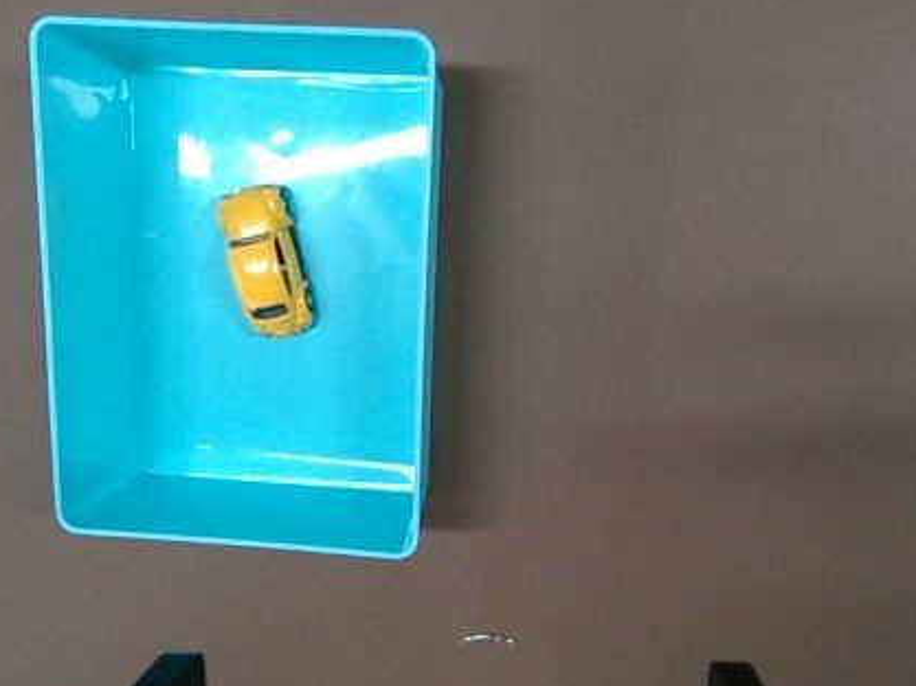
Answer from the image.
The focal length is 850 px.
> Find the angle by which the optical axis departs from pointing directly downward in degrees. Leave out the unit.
12
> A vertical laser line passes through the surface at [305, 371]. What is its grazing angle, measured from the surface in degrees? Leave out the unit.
89
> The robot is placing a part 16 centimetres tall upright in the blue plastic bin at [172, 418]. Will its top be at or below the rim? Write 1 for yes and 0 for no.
0
